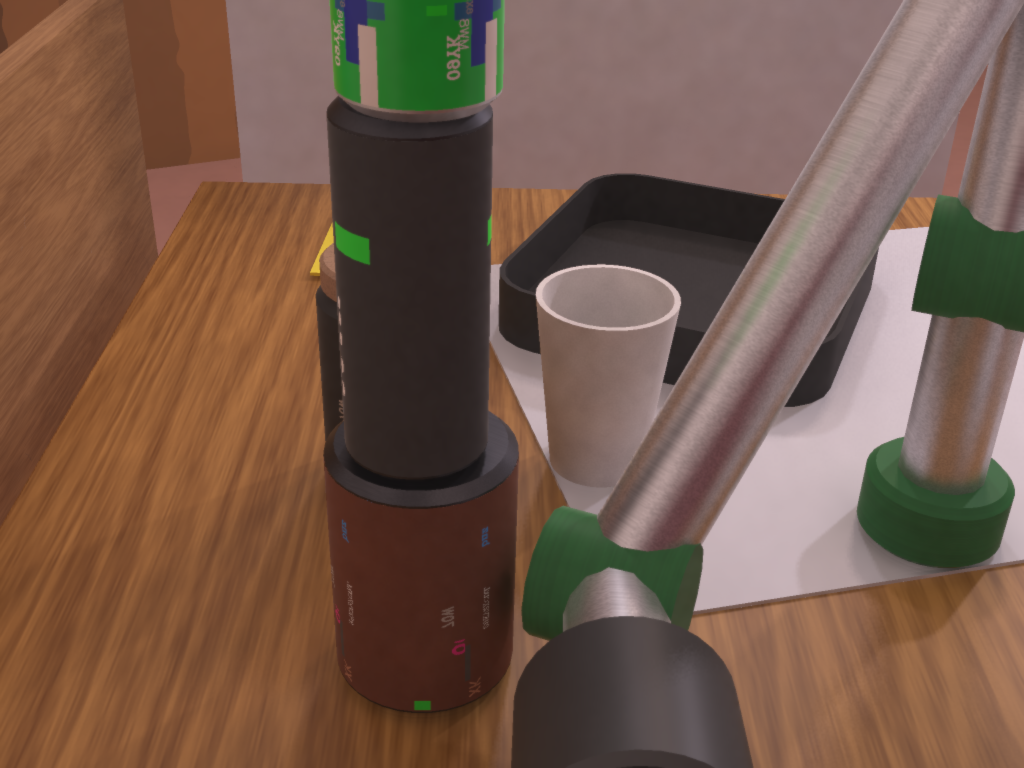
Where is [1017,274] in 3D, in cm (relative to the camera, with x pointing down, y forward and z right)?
(-4.5, 50.0, 20.6)

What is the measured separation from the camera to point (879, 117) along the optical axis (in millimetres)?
456

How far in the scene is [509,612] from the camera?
493 millimetres

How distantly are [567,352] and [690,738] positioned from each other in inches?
10.43

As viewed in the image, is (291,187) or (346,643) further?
(291,187)

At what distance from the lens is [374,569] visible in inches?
17.85

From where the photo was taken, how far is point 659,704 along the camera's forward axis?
35.3 centimetres

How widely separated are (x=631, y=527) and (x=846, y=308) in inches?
12.43

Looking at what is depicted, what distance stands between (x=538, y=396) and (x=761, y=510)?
151 millimetres

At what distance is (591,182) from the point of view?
876mm

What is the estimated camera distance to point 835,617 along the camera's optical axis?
1.794ft

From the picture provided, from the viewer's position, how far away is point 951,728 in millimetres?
492

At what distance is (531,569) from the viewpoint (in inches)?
18.09

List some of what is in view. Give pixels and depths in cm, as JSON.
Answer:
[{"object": "can", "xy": [424, 576], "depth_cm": 45.1}]

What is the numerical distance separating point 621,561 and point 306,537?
0.193m

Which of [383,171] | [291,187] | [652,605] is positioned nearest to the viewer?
[383,171]

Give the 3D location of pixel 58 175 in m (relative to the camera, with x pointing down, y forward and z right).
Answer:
(-0.133, 0.784, -0.290)

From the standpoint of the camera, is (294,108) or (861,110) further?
(294,108)
